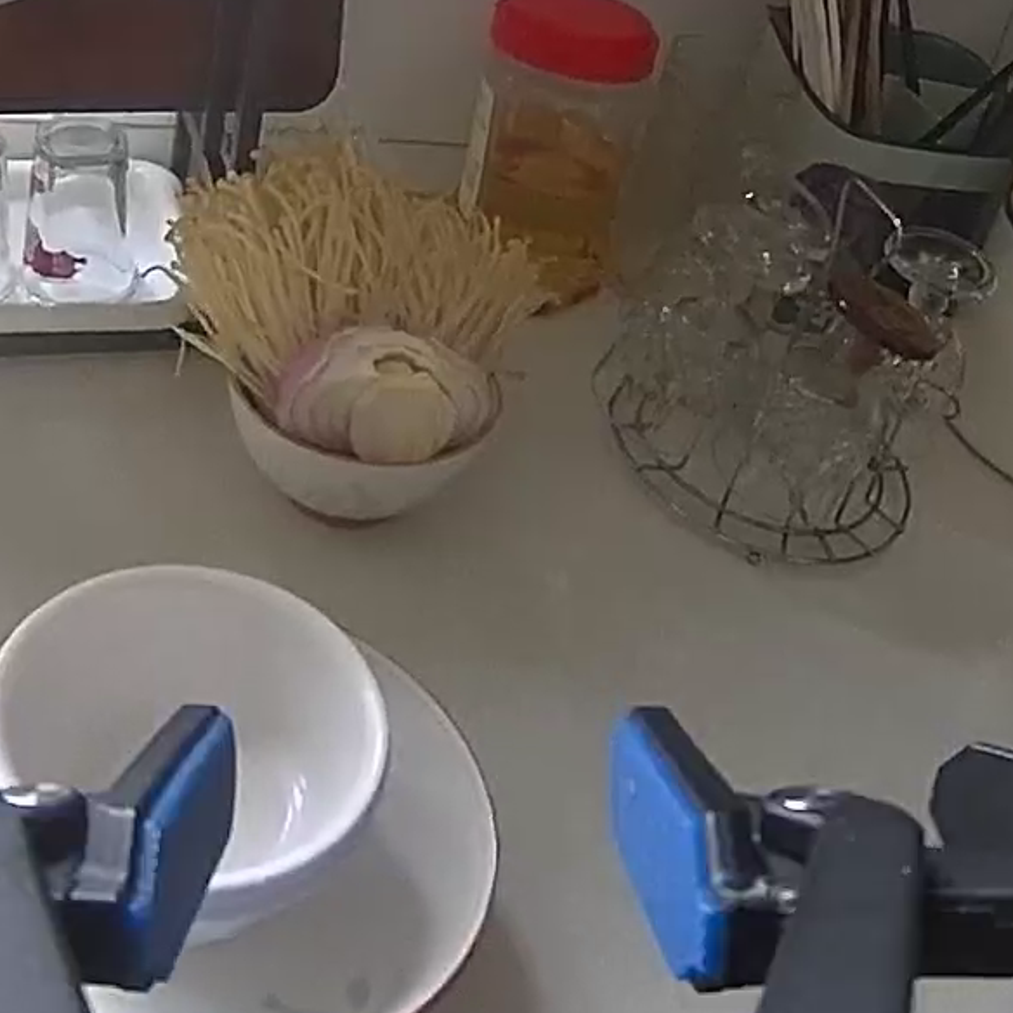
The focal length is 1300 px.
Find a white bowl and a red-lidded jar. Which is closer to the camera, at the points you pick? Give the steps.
White bowl: pixel (125, 649), depth ≈ 41.4 cm
Red-lidded jar: pixel (568, 54), depth ≈ 67.0 cm
Depths: 41.4 < 67.0
Answer: white bowl
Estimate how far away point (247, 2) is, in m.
0.560
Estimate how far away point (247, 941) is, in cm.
39.3
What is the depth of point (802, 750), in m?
0.533
